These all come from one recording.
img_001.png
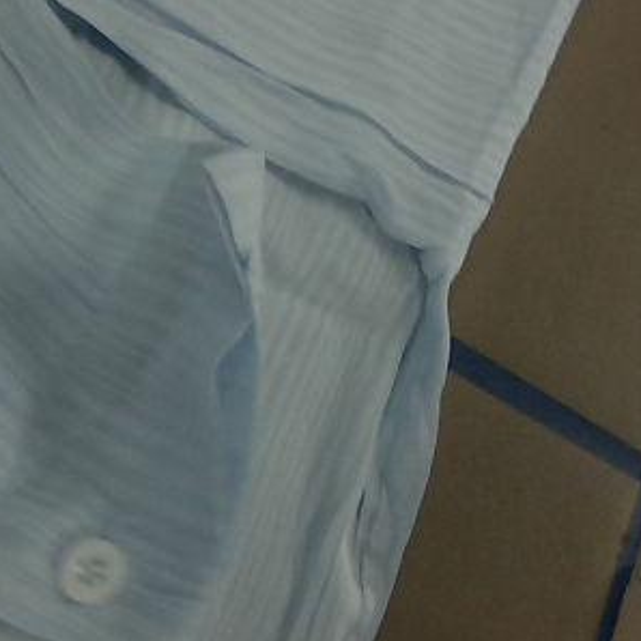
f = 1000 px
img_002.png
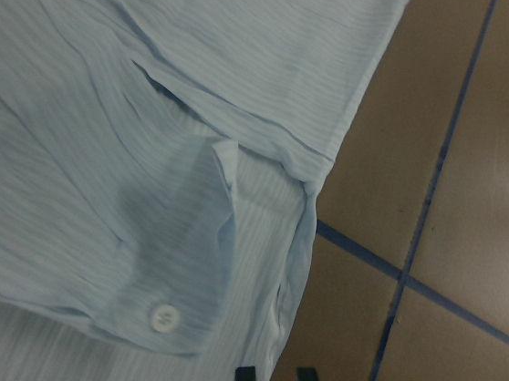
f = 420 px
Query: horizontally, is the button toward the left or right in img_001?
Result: left
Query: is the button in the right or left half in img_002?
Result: left
